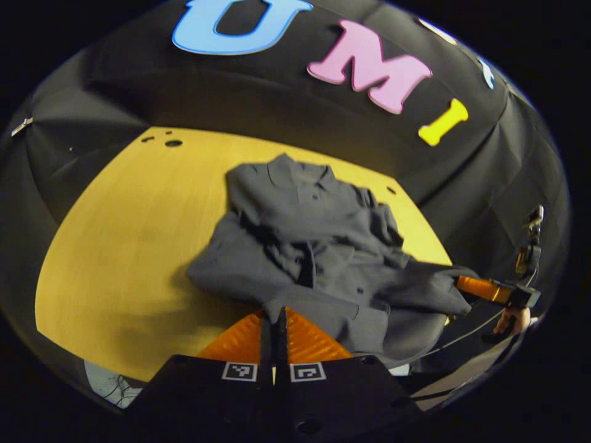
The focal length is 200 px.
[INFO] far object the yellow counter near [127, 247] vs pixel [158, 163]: pixel [158, 163]
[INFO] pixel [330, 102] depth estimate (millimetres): 462
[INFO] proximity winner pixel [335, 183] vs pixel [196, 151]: pixel [196, 151]
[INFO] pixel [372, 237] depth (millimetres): 399
